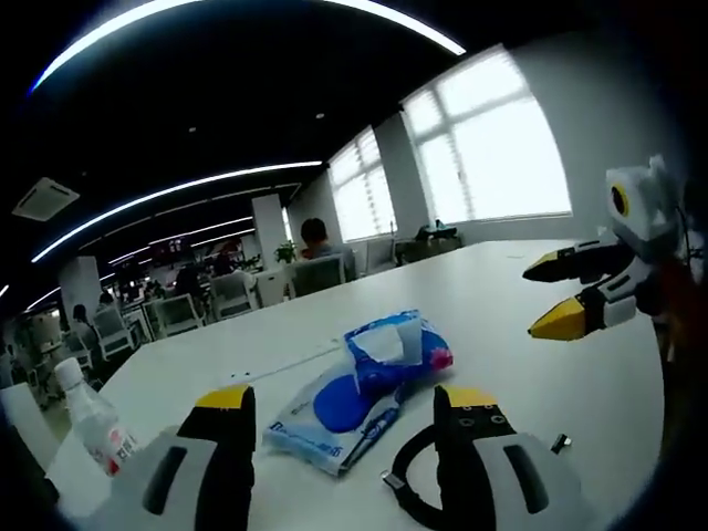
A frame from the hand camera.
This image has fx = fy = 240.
Operator: Report the depth value at the white table at (521, 387). (Unit: inches)
Robot: The camera is 8.3 inches from the white table at (521, 387).
Operator: Can you tell me whether the spot at pixel (313, 322) or the spot at pixel (430, 219) is closer to the camera?
Robot: It's the spot at pixel (313, 322).
Operator: camera to the spot at pixel (370, 196) distance pls
(Unit: inches)
Robot: I'd estimate 148.6 inches.
Operator: Now find how far the white table at (521, 387) is from the spot at pixel (497, 116). (Unit: inches)
Robot: Approximately 98.7 inches.
Operator: If I'm looking through this camera, how far away is the spot at pixel (497, 116)? (Unit: inches)
Robot: Depth: 61.2 inches.
